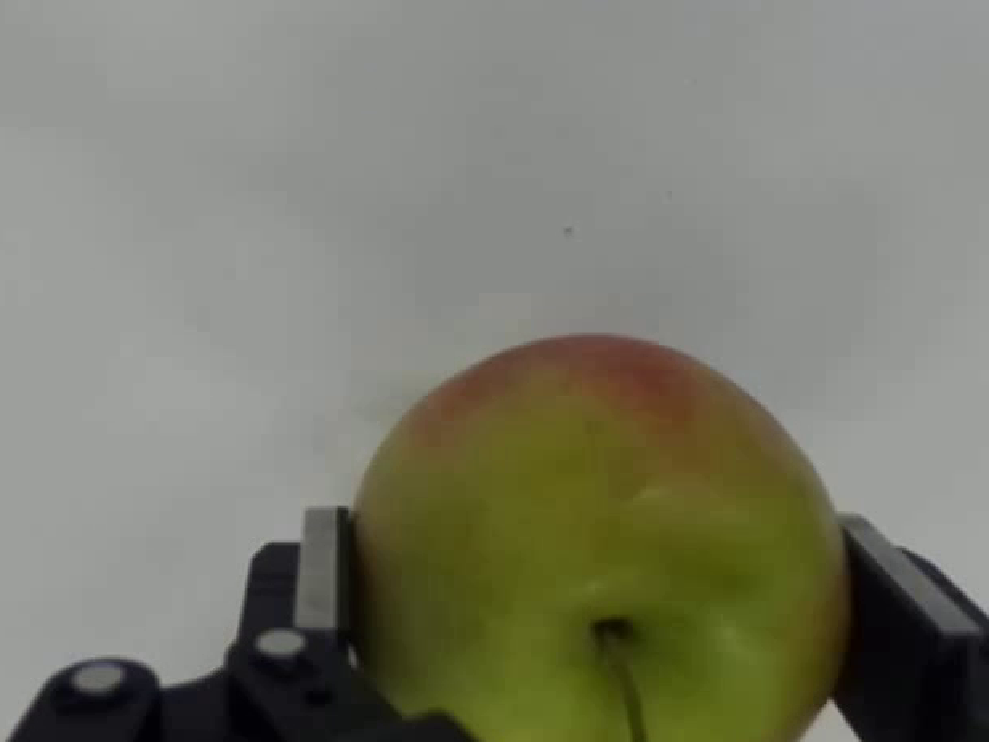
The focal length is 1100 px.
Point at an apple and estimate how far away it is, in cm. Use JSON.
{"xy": [584, 500], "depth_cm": 13.5}
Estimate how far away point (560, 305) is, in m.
0.190
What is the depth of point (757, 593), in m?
0.135
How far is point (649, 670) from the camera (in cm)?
13.8
